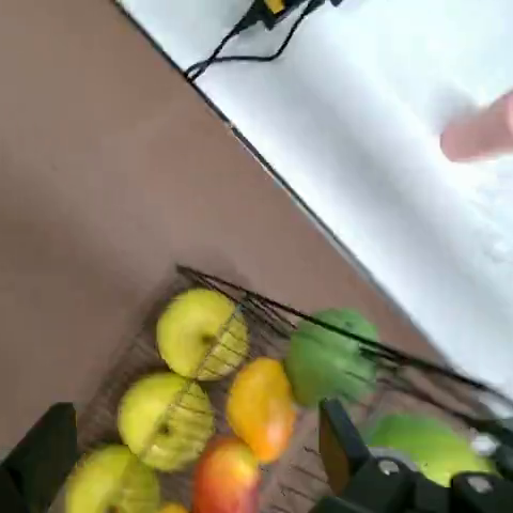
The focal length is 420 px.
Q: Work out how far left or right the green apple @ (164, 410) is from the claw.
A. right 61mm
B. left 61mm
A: B.
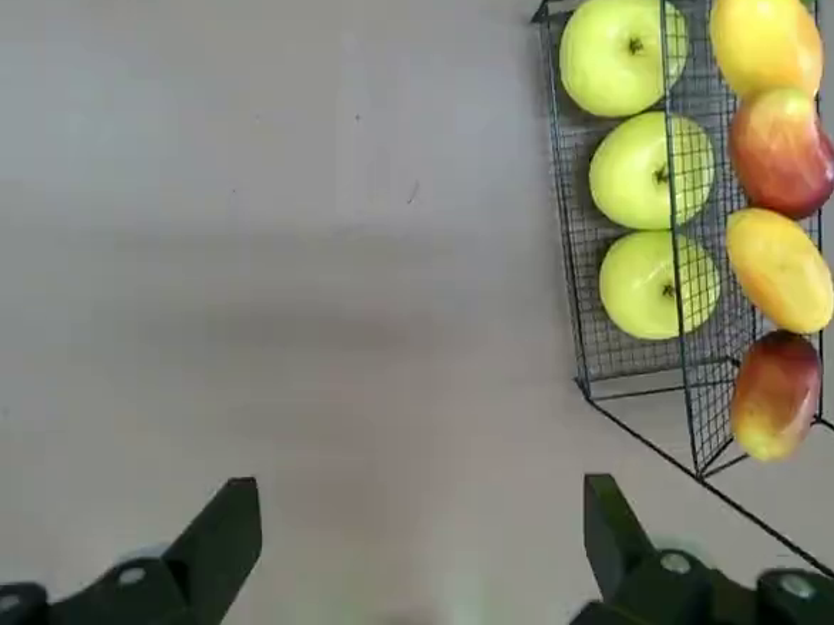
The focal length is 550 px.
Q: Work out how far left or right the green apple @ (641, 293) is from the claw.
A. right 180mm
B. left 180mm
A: A.
